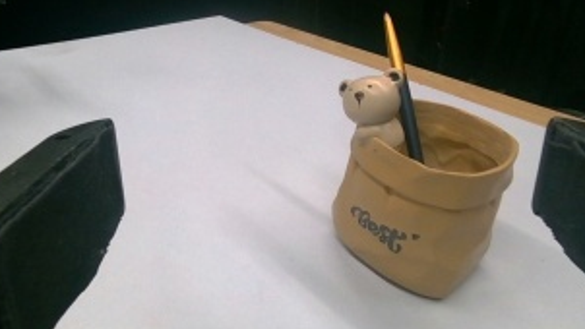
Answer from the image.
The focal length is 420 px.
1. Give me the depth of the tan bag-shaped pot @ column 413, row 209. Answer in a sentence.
The tan bag-shaped pot @ column 413, row 209 lies at roughly 19.1cm from the camera.
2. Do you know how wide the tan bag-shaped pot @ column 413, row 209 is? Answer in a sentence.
To fit around the tan bag-shaped pot @ column 413, row 209, the fingers should spread 7.3cm.
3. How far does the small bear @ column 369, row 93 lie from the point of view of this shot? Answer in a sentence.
Judging by eye, the small bear @ column 369, row 93 is 19.6cm from the camera.
